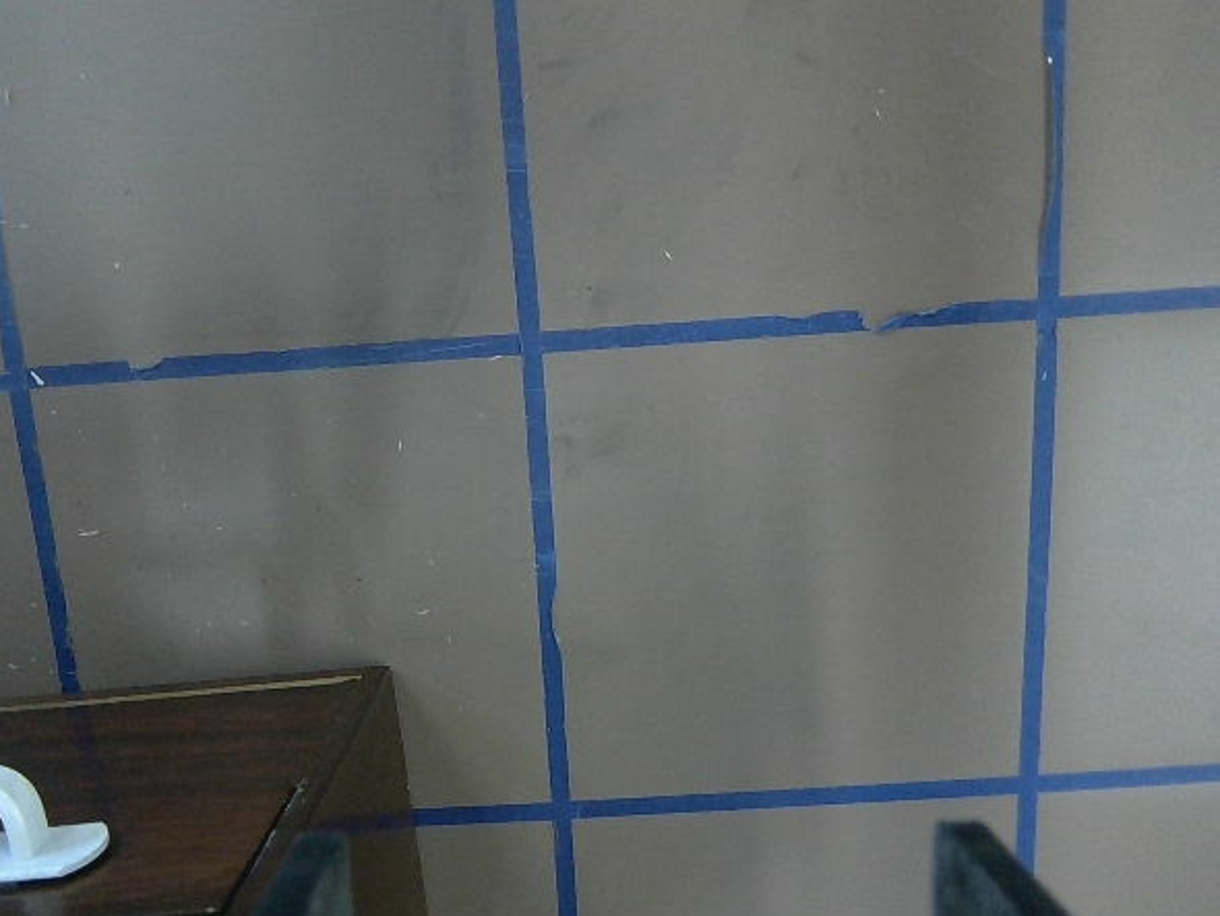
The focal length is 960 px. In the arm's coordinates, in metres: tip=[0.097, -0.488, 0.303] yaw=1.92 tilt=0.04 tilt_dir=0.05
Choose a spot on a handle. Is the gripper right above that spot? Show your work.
Handle: pixel (32, 848)
Where the gripper would land: (600, 526)
Offset right in the picture ~ -0.194 m
Offset up in the picture ~ -0.077 m
Picture right, in the arm's axes = (cos(yaw), sin(yaw)) = (cos(1.92), sin(1.92)) = (-0.342, 0.940)
Picture up, in the arm's axes = (-sin(yaw), cos(yaw)) = (-0.940, -0.342)
Move = offset right * picture right + offset up * picture up = -0.194 * (-0.342, 0.940) + (-0.077) * (-0.940, -0.342) = (0.139, -0.156) m
Goal = tip + move = (0.097, -0.488) + (0.139, -0.156) = (0.236, -0.644) m
Length of the move = sqrt(0.139**2 + (-0.156)**2) = 0.209 m
Lined up (within 0.02 m)? 0.209 >= 0.02, so no
